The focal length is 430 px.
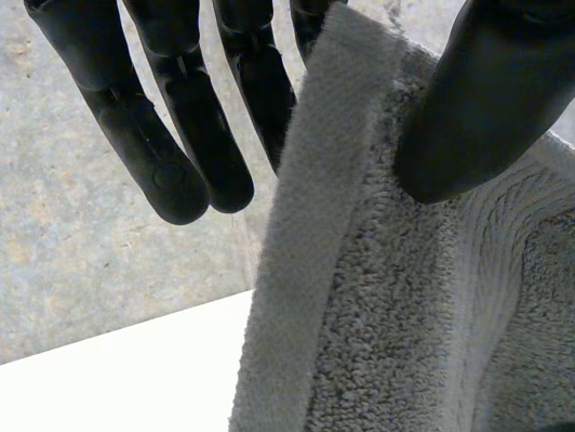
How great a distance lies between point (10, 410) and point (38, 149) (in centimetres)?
32.7

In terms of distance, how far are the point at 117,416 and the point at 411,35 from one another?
0.776 m

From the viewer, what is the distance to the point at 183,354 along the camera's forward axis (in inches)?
21.41

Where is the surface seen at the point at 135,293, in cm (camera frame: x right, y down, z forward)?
(-23.0, 11.8, 65.0)

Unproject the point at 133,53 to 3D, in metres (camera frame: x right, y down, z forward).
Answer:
(-0.222, -0.234, 0.616)

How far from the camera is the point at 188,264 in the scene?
677 millimetres

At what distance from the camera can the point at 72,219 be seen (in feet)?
1.994

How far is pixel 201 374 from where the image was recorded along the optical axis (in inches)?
19.44

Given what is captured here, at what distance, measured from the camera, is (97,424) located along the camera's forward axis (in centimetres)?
43.7

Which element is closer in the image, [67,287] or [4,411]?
[4,411]

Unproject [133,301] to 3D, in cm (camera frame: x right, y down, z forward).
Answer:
(-23.3, 13.0, 64.9)

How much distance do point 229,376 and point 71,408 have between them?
177mm

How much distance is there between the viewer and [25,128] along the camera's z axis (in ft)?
1.888

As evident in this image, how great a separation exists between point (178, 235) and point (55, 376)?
24.7 cm

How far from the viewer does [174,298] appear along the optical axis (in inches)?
26.51

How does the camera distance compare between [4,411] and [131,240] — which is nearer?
[4,411]

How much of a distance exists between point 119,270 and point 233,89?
0.329m

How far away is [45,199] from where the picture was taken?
0.593 meters

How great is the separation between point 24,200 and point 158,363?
28.8cm

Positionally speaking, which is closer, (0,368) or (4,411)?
(4,411)

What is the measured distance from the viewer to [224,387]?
1.523ft
